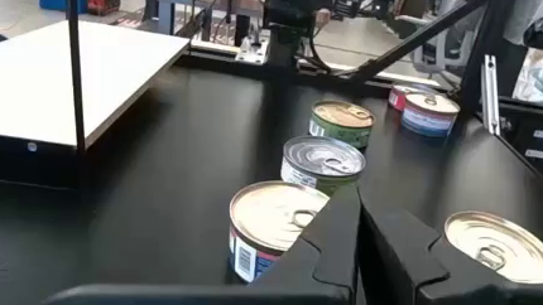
Current distance from fingertips to the lid at [325, 156]?
(a) 1092 millimeters (b) 462 millimeters (c) 301 millimeters (d) 710 millimeters
c
So is the gold-lidded tin at [488, 237] left of the fingers, or right of them?
(a) left (b) right
b
Euclidean distance, fingertips → the green-sided tin at [341, 122]?
(a) 420 millimeters (b) 209 millimeters
a
Ignoring left-right and up-down, how far ahead of the fingers along the approach axis is the gold-lidded tin at [488, 237]?
(a) 99 millimeters (b) 181 millimeters (c) 29 millimeters (d) 54 millimeters
b
